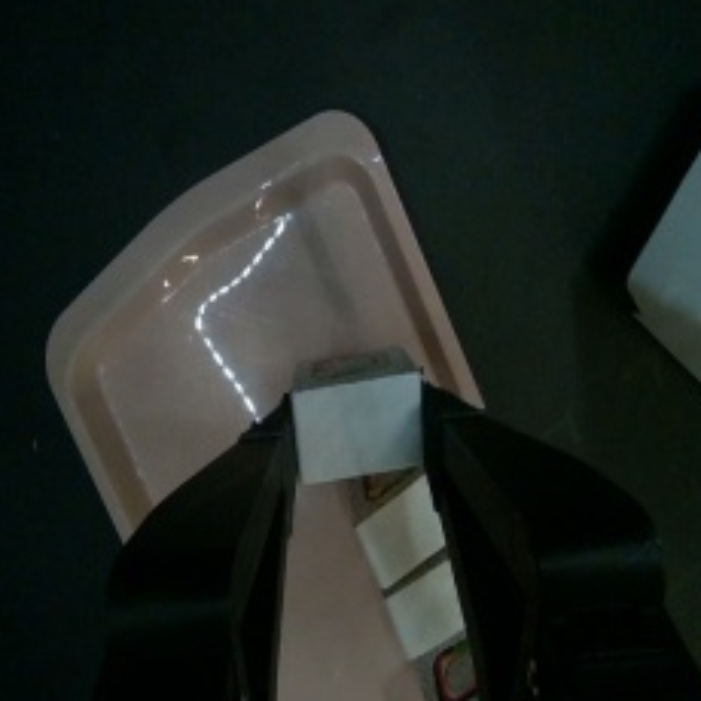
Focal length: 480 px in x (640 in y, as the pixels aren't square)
Q: Please report the distance between the lens and the surface at column 440, row 99. Give it in m. Reply in plain English.
A: I'd estimate 0.171 m.
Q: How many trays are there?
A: One tray
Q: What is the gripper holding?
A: It is holding a small block with a pale, whitish face.
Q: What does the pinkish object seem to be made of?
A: Shiny plastic
Q: Estimate the distance between the camera and the tray at column 169, row 312. Give it in m. Reply in plain English.
A: That's 0.176 m.
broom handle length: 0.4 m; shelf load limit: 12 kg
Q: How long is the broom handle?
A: The broom handle is 0.4 m long.
